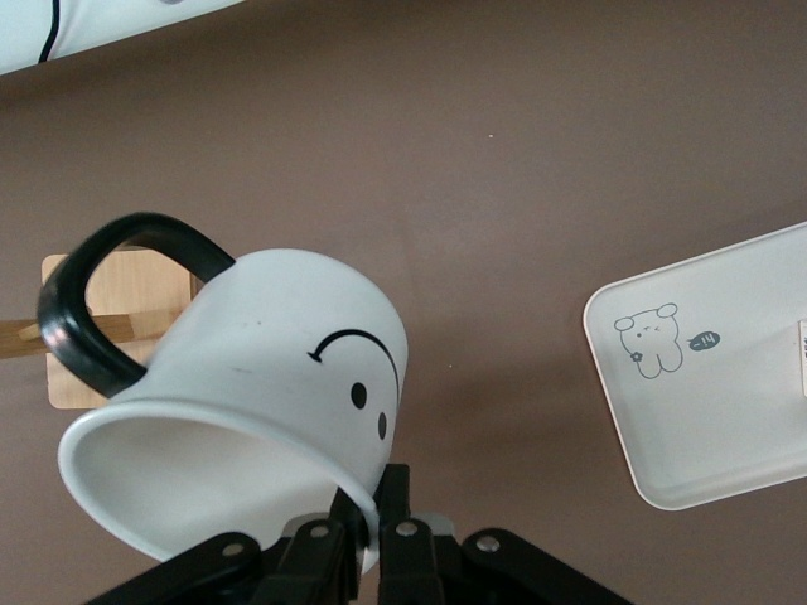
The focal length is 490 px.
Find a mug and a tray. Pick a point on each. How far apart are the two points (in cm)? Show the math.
Mug: pixel (259, 409), depth ≈ 12.1 cm
Tray: pixel (699, 347), depth ≈ 45.1 cm
Difference across the image ≈ 30.8 cm
Depth difference = 45.1 - 12.1 = 33.0 cm
Straight-line distance = √(difference across the image² + depth difference²) = √(30.8² + 33.0²) = 45.1 cm
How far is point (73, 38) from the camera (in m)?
0.52
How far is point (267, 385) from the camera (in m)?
0.13
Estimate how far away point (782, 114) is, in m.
0.44
